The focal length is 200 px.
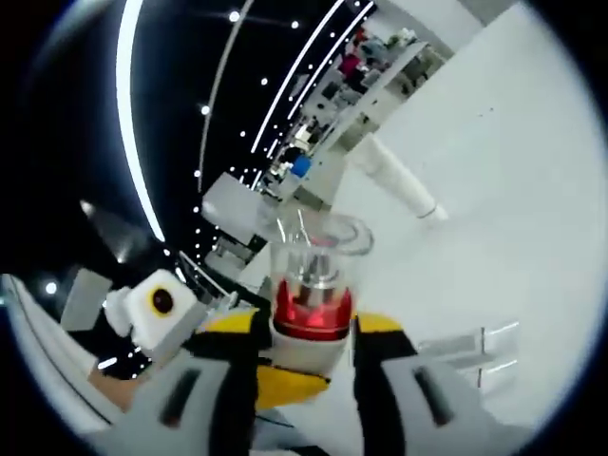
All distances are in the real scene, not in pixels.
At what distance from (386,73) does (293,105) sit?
3753 mm

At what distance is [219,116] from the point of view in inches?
125.16

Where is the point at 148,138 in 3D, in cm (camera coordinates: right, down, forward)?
(-211.7, -118.3, 187.1)

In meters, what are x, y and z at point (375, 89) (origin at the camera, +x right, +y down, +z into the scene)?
(0.869, -1.676, 1.923)

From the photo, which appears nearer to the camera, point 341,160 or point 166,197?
point 341,160

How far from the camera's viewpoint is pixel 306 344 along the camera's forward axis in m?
0.085

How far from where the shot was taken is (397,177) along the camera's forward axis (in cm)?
24.4

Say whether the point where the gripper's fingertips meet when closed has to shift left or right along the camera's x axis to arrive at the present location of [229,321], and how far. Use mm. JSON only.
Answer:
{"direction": "left", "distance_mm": 52}

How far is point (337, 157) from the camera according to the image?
2532mm

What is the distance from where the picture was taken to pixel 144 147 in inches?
75.10

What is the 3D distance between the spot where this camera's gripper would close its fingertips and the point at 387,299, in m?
0.212

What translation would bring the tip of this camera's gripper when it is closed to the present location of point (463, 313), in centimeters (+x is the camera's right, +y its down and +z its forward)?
(16.8, 4.4, 2.9)

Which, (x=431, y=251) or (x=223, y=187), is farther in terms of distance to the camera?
(x=223, y=187)

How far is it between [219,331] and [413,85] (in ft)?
11.513

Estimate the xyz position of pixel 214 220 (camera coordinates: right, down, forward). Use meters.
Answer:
(-2.340, -0.122, 4.750)

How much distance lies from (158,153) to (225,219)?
2.510 meters

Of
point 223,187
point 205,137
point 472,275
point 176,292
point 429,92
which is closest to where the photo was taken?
point 176,292

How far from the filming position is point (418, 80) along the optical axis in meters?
2.042

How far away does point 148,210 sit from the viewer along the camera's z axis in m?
2.258

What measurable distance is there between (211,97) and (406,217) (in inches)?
122.06

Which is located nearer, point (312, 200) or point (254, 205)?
point (312, 200)

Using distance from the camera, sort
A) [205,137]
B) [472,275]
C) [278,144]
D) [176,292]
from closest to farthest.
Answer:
1. [176,292]
2. [472,275]
3. [205,137]
4. [278,144]

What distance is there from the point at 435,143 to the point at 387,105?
6.121 ft

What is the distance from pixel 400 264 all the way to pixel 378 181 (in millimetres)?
148

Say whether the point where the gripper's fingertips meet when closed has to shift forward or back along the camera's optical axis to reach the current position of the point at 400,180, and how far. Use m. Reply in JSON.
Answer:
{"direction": "forward", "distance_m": 0.119}

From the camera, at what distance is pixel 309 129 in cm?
533.2

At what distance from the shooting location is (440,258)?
0.234m
